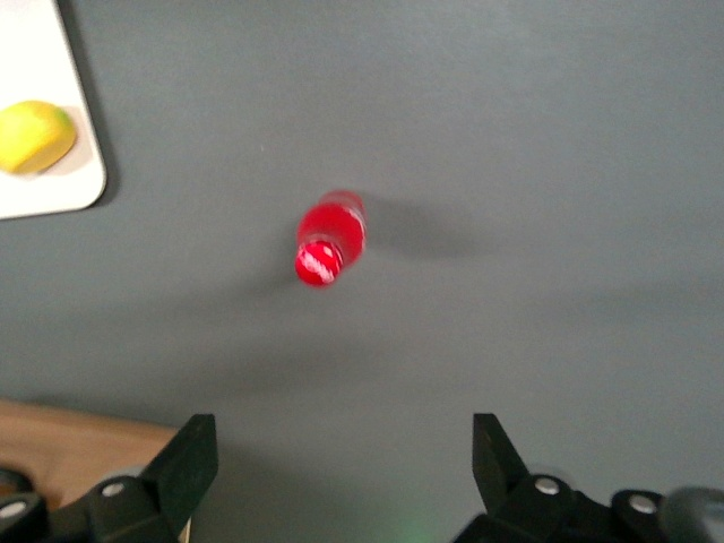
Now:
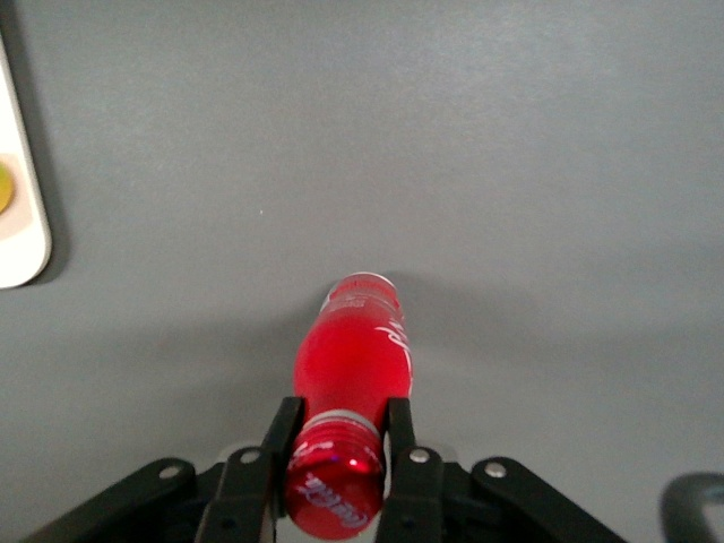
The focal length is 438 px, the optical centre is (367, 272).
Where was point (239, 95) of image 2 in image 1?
[241, 57]
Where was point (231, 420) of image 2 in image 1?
[245, 307]
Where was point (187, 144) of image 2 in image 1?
[204, 96]
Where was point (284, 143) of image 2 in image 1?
[277, 94]
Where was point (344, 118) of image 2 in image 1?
[322, 74]
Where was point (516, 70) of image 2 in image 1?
[452, 34]
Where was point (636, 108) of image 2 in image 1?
[544, 62]
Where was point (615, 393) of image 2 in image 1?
[531, 283]
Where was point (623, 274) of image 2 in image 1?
[536, 192]
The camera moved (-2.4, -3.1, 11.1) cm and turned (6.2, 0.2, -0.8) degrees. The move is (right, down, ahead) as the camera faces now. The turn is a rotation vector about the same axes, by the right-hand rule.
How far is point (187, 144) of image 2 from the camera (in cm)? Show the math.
Same point in image 1: (204, 96)
Lens distortion: small
With the camera's turn undone = (204, 96) rotated by (-6.2, -0.2, 0.8) degrees = (210, 147)
Shift in x = 210 - 187 = 23 px
Pixels from centre = 210 - 367 = -157 px
Depth = (focal length * move right - pixels from centre * move ahead) / shift = (438 * (-2.4) - (-157) * 11.1) / 23 = (-1051.2 - (-1742.7)) / 23 = 691.5 / 23 = 30.1 cm
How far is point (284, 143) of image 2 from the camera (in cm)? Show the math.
Same point in image 1: (277, 94)
Lens distortion: small
With the camera's turn undone = (277, 94) rotated by (-6.2, -0.2, 0.8) degrees = (281, 146)
Shift in x = 281 - 284 = -3 px, too small to triangulate
Depth by eye ≈ 29.7 cm
